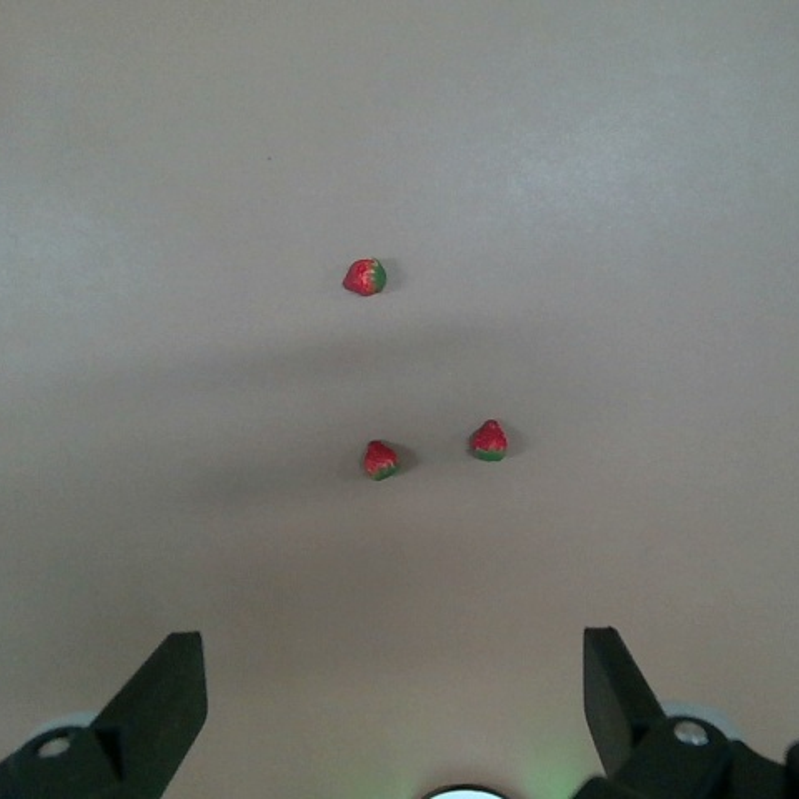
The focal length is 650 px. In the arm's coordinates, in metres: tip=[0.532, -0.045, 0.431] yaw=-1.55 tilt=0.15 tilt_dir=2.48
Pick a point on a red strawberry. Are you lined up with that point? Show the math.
Red strawberry: at (488, 440)
Going straight down, the gripper lands at: (465, 358)
Gap right in the image: about 0.022 m
Gap up in the image: about -0.069 m
Image right, in the arm's axes = (cos(yaw), sin(yaw)) = (cos(-1.55), sin(-1.55)) = (0.021, -1.000)
Image up, in the arm's axes = (-sin(yaw), cos(yaw)) = (1.000, 0.021)
Move = gap right * image right + gap up * image up = 0.022 * (0.021, -1.000) + (-0.069) * (1.000, 0.021) = (-0.069, -0.023) m
New position = tip + move = (0.532, -0.045) + (-0.069, -0.023) = (0.463, -0.068) m
Length of the move = sqrt((-0.069)^2 + (-0.023)^2) = 0.073 m
Lined up (within 0.02 m)? 0.073 >= 0.02, so no
